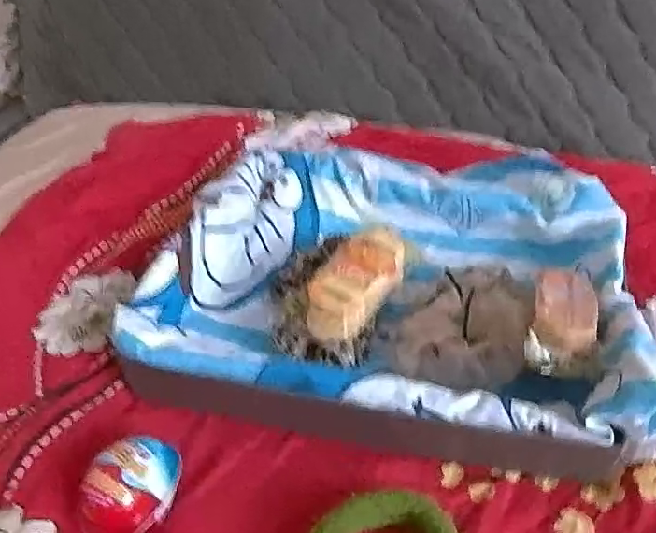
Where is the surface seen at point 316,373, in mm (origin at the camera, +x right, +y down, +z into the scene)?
(-6, 56, 297)

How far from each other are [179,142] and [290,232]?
209mm

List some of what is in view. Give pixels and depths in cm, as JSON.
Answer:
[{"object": "shallow grey box", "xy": [370, 425], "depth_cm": 29.8}, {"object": "red egg-shaped toy", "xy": [130, 481], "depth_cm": 26.7}]

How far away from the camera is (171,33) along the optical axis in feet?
2.282

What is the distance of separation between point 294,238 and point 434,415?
221 mm

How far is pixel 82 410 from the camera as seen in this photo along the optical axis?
34.3 cm

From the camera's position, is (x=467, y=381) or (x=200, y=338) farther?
(x=200, y=338)

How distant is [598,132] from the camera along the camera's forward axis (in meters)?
0.602

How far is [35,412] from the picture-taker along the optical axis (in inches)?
13.27

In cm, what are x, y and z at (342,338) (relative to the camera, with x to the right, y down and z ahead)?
(0.8, 4.2, 33.7)

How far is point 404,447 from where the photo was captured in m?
0.300

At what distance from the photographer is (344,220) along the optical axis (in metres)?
0.474

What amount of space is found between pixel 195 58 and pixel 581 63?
0.466 meters

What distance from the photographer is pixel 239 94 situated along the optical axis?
0.715 meters

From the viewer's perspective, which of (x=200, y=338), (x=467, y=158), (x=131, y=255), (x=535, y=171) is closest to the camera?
(x=200, y=338)

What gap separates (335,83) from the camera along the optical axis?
0.677 meters

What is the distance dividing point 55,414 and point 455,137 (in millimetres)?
460

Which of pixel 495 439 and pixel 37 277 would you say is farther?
pixel 37 277
